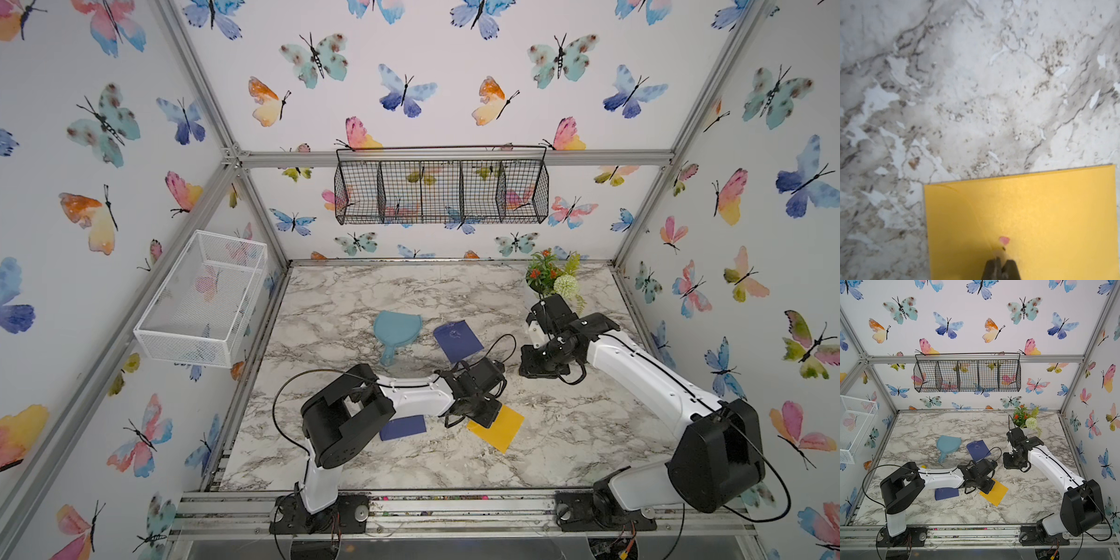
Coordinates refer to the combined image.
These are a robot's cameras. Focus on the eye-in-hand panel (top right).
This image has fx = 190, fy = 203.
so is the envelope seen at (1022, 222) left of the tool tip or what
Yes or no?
no

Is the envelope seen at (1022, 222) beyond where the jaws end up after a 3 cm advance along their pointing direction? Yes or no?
no

